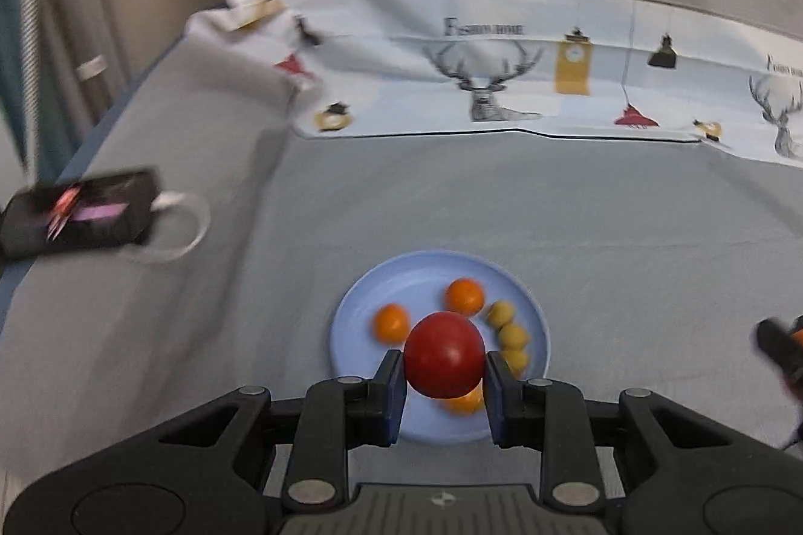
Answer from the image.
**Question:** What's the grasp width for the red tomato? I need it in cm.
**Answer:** Close to 2.6 centimetres.

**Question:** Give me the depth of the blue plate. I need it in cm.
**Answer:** Roughly 44.5 centimetres from the viewpoint.

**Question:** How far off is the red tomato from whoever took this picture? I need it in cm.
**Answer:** Estimated at 13.7 centimetres.

